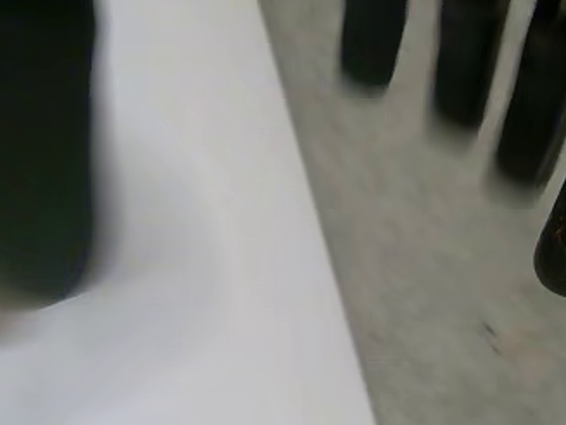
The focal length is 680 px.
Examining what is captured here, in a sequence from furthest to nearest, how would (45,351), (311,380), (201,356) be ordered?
(311,380) > (201,356) > (45,351)

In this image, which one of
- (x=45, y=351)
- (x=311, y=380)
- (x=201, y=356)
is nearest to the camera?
(x=45, y=351)

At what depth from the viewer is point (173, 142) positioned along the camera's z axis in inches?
16.11

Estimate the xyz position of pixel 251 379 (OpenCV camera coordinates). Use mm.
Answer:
(-20, 108, 435)

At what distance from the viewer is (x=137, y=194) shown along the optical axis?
0.376 meters

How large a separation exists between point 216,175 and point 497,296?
0.227 metres

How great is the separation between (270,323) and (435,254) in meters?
0.144

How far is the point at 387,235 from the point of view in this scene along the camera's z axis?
52.6 centimetres

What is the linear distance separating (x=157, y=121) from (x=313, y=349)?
200 mm

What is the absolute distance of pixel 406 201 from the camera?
0.518 meters

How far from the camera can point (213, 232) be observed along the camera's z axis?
422 millimetres

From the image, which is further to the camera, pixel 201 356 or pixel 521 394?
pixel 521 394

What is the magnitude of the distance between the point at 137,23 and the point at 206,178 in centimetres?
9.5

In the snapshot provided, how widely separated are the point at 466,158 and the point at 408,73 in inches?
3.00

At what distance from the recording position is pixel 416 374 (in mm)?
526

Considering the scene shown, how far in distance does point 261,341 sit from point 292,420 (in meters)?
0.065

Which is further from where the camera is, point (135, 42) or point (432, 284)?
point (432, 284)

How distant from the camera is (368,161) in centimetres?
52.7

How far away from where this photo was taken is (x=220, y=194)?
1.435 ft

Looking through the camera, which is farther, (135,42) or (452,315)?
(452,315)

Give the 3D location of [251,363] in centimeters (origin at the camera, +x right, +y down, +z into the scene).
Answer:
(-2.0, 9.8, 43.7)

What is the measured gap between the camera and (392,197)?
0.522m

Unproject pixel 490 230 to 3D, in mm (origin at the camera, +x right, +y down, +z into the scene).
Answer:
(155, 13, 495)
